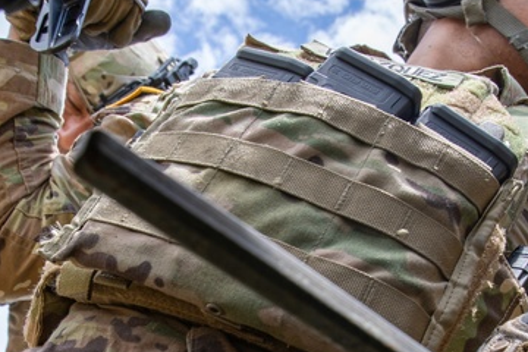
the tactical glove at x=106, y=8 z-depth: 1.4 m.
